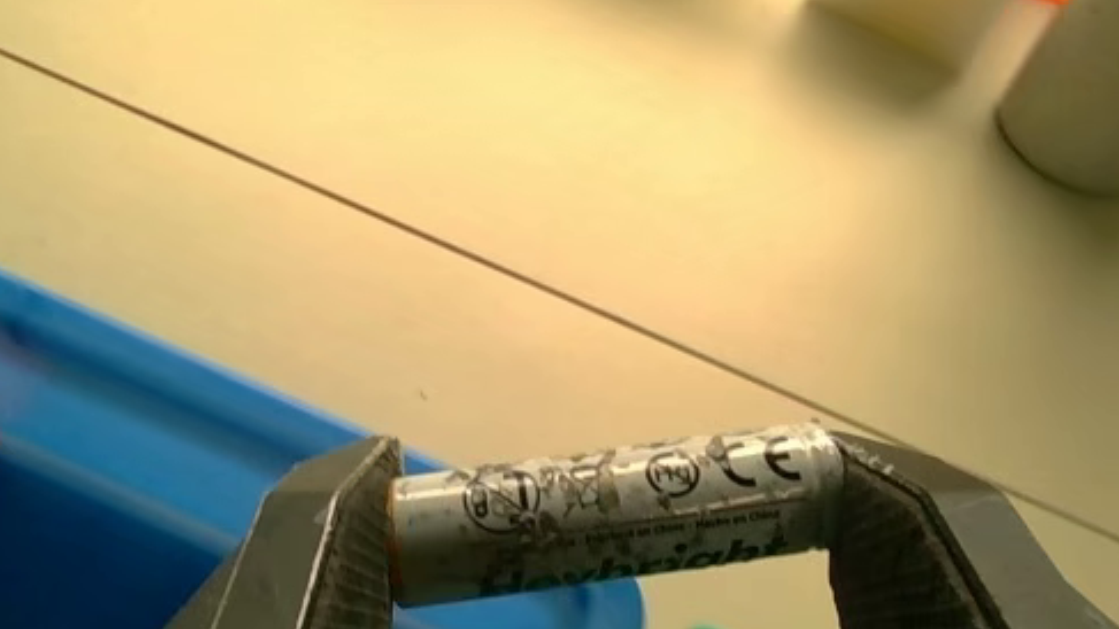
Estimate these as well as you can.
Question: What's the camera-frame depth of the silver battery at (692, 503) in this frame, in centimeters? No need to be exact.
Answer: 9 centimeters

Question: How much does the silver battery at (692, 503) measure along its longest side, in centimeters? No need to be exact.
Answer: 5 centimeters

